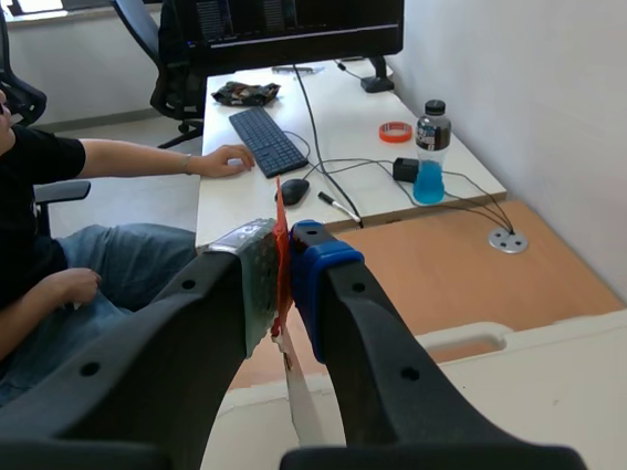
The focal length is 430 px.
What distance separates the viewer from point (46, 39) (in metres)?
2.856

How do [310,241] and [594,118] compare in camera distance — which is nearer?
[310,241]

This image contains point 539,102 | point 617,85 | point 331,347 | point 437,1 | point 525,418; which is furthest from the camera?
point 437,1

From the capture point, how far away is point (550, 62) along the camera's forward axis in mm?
767

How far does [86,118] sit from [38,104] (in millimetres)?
722

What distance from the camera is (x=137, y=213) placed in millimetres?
2344

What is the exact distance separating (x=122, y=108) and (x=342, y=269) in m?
3.514

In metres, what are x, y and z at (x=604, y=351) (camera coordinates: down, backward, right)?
(0.111, -0.399, 0.276)

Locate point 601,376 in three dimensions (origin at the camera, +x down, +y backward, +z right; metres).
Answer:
(0.128, -0.381, 0.260)

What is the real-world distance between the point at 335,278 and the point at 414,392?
38 mm

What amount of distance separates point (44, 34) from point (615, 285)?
3418mm

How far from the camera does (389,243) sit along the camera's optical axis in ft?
2.861

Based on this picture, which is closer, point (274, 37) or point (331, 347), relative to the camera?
point (331, 347)

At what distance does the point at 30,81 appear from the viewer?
9.833 feet

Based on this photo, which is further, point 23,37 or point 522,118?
point 23,37

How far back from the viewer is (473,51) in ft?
3.350

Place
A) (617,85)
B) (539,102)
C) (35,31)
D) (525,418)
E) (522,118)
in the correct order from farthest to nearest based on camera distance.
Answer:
(35,31) → (522,118) → (539,102) → (617,85) → (525,418)

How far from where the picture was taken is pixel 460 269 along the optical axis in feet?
2.620

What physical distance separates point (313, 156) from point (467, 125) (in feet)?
1.362

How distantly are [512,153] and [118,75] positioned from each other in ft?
9.584

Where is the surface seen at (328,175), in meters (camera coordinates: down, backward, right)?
(-0.148, -1.072, 0.039)

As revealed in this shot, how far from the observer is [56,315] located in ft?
3.080

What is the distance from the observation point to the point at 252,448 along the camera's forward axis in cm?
36.7
